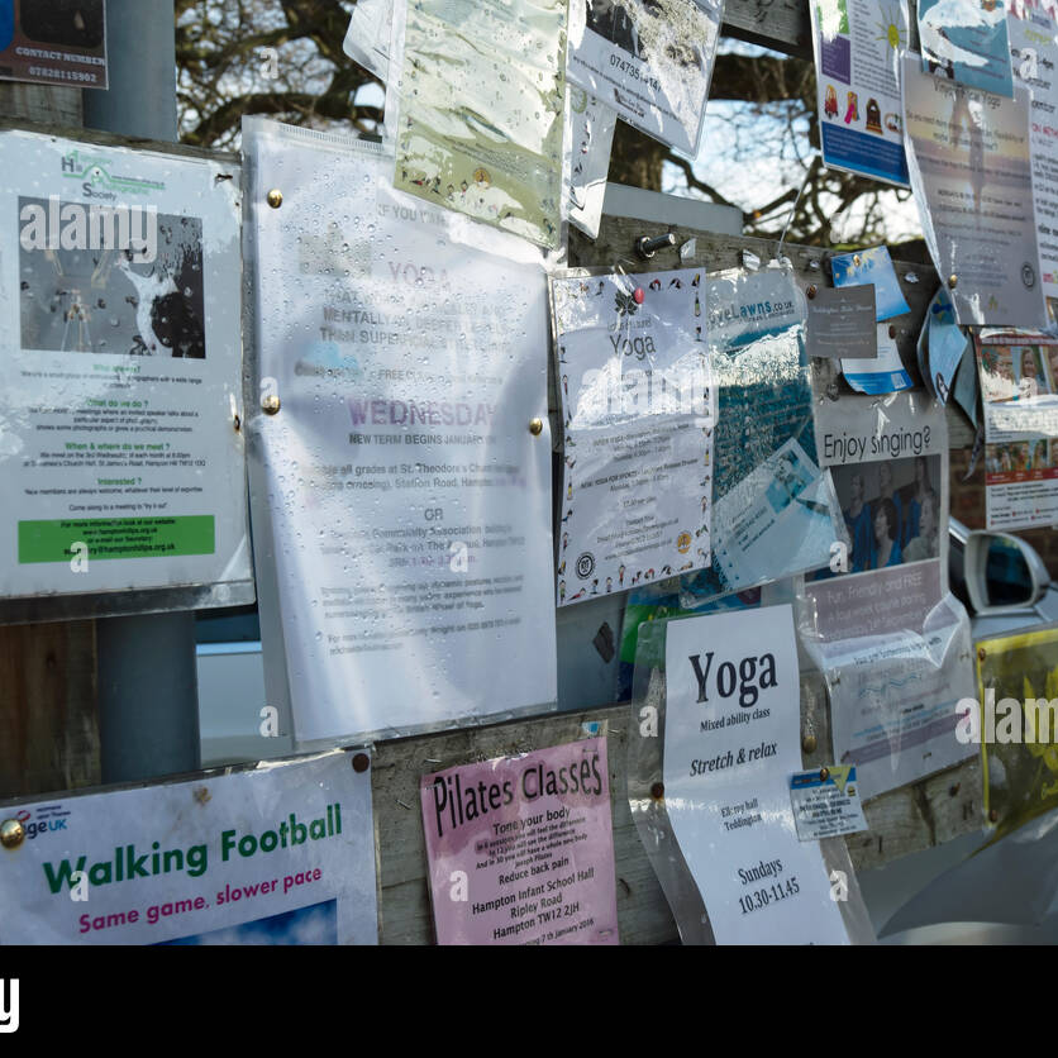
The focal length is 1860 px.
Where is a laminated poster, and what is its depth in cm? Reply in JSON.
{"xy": [398, 446], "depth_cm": 118.3}
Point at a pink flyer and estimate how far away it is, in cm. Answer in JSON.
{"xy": [523, 849], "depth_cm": 125.9}
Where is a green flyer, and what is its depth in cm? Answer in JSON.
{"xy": [484, 77], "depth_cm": 124.1}
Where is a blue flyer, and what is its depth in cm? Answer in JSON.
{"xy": [857, 34], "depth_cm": 154.7}
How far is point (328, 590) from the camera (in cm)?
114.4
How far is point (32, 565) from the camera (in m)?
1.026
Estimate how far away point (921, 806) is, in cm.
154.7
